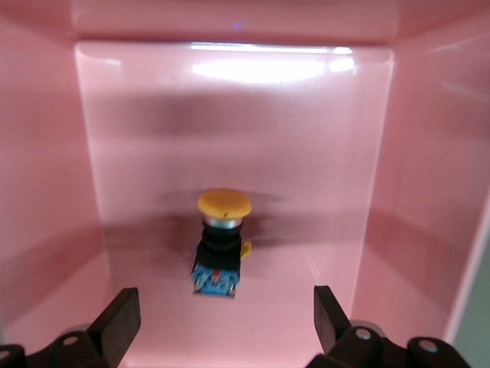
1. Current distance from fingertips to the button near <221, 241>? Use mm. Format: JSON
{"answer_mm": 51}
